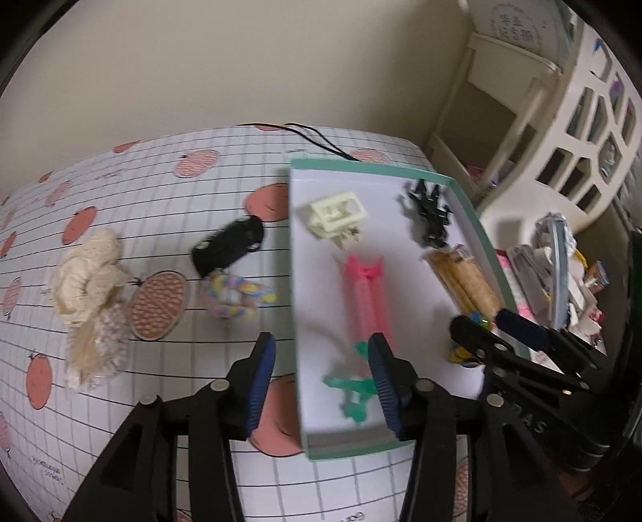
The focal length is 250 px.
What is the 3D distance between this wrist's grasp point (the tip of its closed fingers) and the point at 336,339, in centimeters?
6.8

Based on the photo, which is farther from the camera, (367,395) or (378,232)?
(378,232)

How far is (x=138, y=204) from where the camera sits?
0.795 feet

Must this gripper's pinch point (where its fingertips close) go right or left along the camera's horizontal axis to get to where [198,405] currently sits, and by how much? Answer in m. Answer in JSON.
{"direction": "left", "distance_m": 0.039}

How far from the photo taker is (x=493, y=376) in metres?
0.090

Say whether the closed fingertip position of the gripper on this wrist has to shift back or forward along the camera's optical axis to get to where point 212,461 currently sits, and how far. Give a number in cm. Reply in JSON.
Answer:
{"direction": "back", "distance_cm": 8.6}

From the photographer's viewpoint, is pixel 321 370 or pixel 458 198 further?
pixel 458 198

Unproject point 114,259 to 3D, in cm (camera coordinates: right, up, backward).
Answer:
(-19.9, 1.6, -17.8)

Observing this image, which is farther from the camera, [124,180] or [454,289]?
[124,180]

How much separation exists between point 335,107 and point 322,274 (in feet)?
1.252

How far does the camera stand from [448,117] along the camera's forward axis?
39.9 centimetres

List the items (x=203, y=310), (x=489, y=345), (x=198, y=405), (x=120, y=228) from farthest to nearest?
(x=120, y=228) > (x=203, y=310) > (x=489, y=345) > (x=198, y=405)

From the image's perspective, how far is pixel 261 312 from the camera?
20.0cm

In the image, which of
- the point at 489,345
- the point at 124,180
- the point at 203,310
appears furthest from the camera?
the point at 124,180

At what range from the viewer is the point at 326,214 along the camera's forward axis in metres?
0.229

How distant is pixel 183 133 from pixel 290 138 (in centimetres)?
19.5

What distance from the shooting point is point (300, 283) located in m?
0.216

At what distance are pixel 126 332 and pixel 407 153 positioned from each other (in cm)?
46.9

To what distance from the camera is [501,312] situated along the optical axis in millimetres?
169

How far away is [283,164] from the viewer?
1.005ft

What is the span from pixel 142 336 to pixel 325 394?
163 millimetres

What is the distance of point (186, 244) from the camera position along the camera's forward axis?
0.223 m

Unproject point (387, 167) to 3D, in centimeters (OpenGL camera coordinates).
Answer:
(8.5, 14.0, -28.6)

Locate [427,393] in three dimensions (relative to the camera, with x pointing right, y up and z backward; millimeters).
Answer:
(36, -40, -71)

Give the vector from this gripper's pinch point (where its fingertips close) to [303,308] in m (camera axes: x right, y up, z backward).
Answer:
(-0.013, 0.008, -0.074)

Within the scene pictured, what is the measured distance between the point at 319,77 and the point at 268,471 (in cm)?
55.4

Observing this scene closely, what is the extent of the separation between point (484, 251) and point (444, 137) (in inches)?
13.96
